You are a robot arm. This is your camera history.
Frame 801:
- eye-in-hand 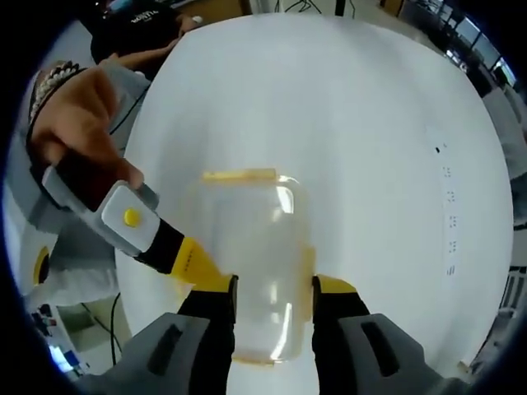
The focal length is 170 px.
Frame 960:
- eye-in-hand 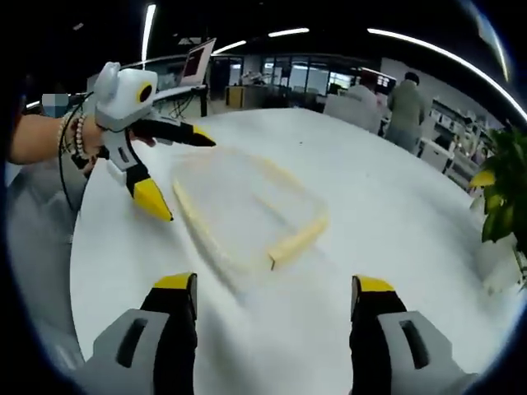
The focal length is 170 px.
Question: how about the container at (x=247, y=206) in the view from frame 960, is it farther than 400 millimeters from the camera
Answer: No.

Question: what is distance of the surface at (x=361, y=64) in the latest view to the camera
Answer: About 3450 millimeters.

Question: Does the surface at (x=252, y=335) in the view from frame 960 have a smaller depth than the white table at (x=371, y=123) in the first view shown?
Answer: Yes.

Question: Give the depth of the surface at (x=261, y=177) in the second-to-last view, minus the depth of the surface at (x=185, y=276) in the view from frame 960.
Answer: 117 millimeters.

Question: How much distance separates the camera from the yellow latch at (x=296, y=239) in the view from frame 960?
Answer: About 199 millimeters.

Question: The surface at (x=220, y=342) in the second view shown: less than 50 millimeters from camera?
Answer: No.

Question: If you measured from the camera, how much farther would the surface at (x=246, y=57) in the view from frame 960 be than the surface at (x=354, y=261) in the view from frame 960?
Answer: About 4241 millimeters.

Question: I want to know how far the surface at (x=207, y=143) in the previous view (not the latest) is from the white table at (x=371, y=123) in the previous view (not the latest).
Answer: About 239 millimeters.

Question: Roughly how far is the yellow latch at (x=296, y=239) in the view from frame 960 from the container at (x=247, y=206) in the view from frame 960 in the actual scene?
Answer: About 89 millimeters.

